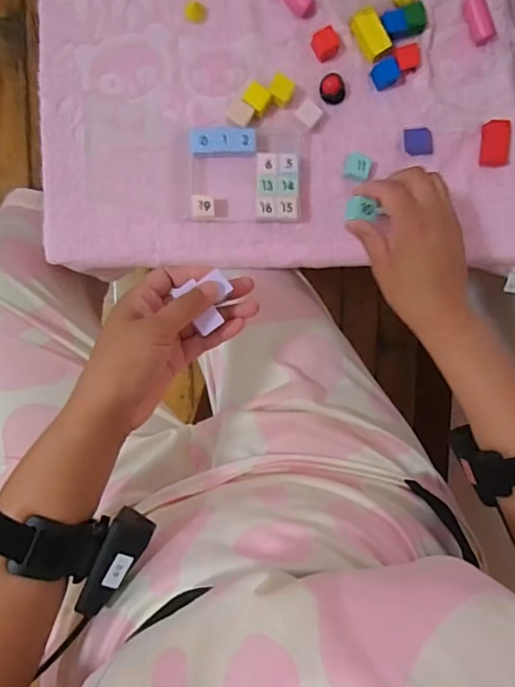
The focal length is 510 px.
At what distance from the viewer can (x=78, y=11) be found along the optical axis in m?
0.520

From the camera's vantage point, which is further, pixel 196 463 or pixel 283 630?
pixel 196 463

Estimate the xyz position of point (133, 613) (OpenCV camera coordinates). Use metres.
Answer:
(-0.084, 0.182, 0.340)

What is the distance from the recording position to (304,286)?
576mm

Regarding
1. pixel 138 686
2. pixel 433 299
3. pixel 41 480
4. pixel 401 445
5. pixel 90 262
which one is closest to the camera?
pixel 138 686

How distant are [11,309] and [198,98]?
283 millimetres

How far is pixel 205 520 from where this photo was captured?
1.271 feet

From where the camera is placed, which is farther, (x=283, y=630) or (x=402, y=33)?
(x=402, y=33)

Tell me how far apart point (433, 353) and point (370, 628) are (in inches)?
9.36

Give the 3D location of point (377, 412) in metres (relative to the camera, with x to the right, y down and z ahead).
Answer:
(0.119, 0.069, 0.505)

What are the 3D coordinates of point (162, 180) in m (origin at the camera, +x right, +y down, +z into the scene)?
(-0.095, -0.163, 0.523)

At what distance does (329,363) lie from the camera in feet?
1.681

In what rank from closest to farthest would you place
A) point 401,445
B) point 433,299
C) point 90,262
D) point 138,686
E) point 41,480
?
point 138,686
point 41,480
point 433,299
point 401,445
point 90,262

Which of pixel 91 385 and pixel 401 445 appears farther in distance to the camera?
pixel 401 445

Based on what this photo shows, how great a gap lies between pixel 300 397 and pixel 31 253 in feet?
1.090

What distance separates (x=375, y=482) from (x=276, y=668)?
0.243m

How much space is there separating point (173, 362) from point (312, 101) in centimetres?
30.1

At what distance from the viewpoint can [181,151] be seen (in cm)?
51.0

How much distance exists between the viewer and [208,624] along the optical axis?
25.6 centimetres

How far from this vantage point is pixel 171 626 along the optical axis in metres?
0.258

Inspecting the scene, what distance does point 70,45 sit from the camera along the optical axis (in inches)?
20.41

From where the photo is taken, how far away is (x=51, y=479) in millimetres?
328

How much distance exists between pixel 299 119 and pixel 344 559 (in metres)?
0.407
